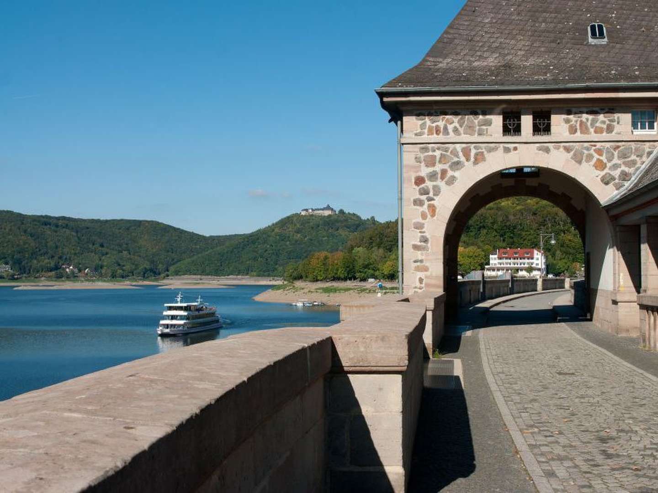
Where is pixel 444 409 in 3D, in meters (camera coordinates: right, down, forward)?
(1.26, 1.79, 8.73)

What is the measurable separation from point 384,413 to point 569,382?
6.36 meters

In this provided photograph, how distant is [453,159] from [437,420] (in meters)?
9.95

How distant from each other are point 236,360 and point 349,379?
1.61 meters

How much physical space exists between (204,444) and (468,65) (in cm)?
1628

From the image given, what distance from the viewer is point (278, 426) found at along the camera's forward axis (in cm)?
354

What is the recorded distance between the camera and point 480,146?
56.6 feet

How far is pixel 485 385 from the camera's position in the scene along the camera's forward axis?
10.4 meters

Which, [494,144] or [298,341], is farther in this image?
[494,144]

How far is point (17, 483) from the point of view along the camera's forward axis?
1.60 m

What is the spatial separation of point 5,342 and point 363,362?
60.3 metres

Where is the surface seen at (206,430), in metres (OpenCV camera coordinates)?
(-0.37, 0.56, 2.44)

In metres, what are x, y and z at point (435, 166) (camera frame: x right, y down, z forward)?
(2.29, -1.72, 17.22)

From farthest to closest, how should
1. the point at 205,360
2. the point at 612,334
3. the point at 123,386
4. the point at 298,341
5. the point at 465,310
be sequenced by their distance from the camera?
the point at 465,310
the point at 612,334
the point at 298,341
the point at 205,360
the point at 123,386

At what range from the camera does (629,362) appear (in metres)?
12.4

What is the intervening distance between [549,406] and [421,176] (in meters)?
9.10

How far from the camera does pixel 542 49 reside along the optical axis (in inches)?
707

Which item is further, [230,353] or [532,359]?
[532,359]

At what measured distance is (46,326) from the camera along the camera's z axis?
2992 inches

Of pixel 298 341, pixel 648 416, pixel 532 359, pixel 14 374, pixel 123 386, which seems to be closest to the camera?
pixel 123 386

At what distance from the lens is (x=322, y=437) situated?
4.62 m

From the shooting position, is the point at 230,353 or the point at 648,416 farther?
the point at 648,416

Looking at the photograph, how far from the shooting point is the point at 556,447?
6785 millimetres
